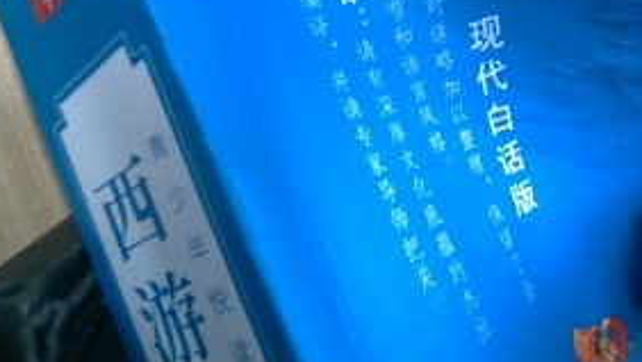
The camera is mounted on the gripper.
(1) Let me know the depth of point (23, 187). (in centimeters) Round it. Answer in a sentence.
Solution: Measured from the camera, point (23, 187) is 9 centimeters away.
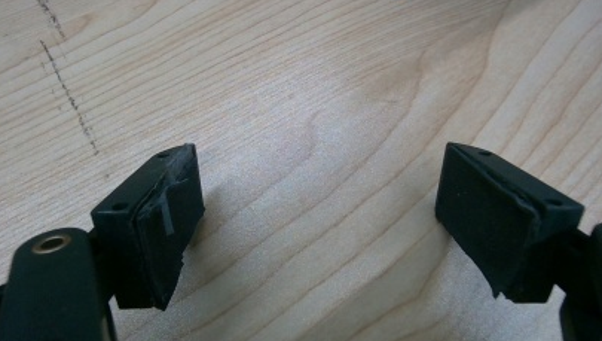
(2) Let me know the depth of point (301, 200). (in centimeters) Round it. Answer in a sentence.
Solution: Measured from the camera, point (301, 200) is 11 centimeters away.
